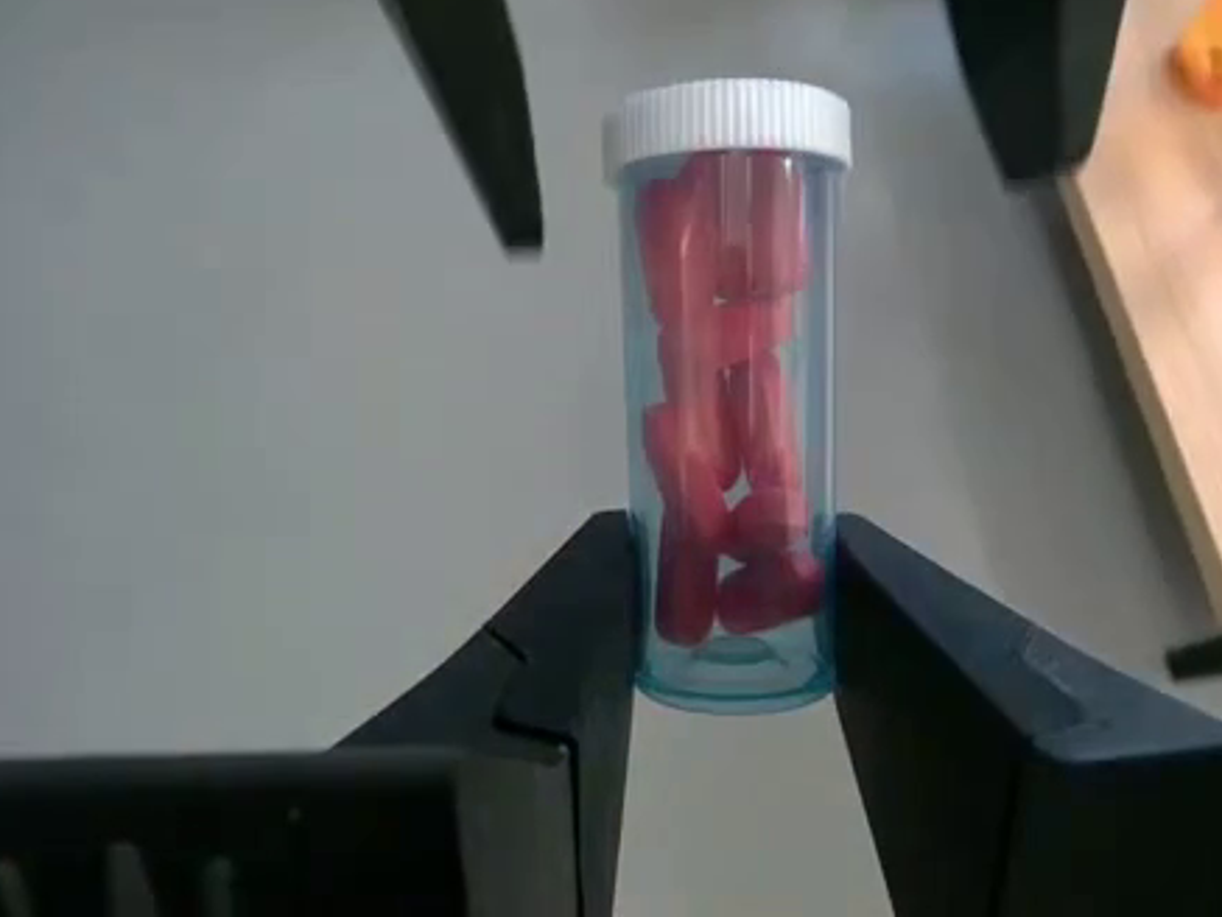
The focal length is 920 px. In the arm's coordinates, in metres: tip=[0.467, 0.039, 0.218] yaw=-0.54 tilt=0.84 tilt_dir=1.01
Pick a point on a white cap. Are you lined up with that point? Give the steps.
White cap: pixel (714, 116)
Where the gripper would land if lowered vertically: (752, 563)
Offset right in the image: about -0.007 m
Offset up in the image: about 0.032 m
Image right, in the arm's axes = (cos(yaw), sin(yaw)) = (cos(-0.54), sin(-0.54)) = (0.858, -0.514)
Image up, in the arm's axes = (-sin(yaw), cos(yaw)) = (0.514, 0.858)
Move = offset right * image right + offset up * image up = -0.007 * (0.858, -0.514) + 0.032 * (0.514, 0.858) = (0.010, 0.031) m
Goal = tip + move = (0.467, 0.039) + (0.010, 0.031) = (0.477, 0.070) m
Length of the move = sqrt(0.010^2 + 0.031^2) = 0.033 m
Lined up (within 0.02 m)? 0.033 >= 0.02, so no
